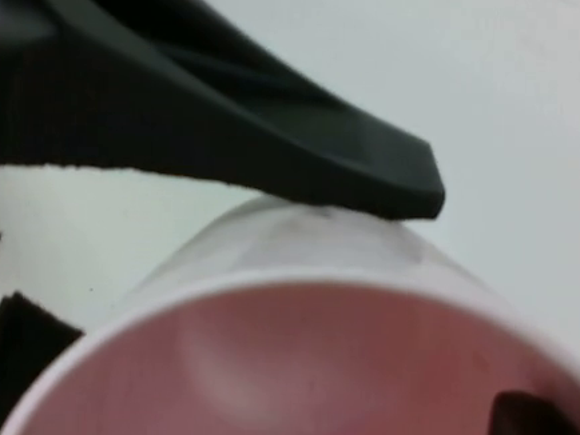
**Question:** Distance of the spot at (451, 119) from the lens?
A) 39.7 cm
B) 24.4 cm
C) 104.9 cm
D) 64.5 cm
**Answer:** D) 64.5 cm

**Question:** Which object, the spot at (555, 416) or the spot at (507, 206), has more distance to the camera?
A) the spot at (555, 416)
B) the spot at (507, 206)
**Answer:** B) the spot at (507, 206)

**Question:** The spot at (555, 416) is how far from the spot at (541, 50)?
A) 29.9 cm
B) 55.6 cm
C) 16.1 cm
**Answer:** B) 55.6 cm

**Question:** i need the depth for the spot at (571, 12)
A) 133.4 cm
B) 290.7 cm
C) 633.6 cm
D) 61.2 cm
**Answer:** D) 61.2 cm

**Question:** Give me the range from the camera to the spot at (541, 50).
A) 62.1 cm
B) 133.2 cm
C) 285.9 cm
**Answer:** A) 62.1 cm

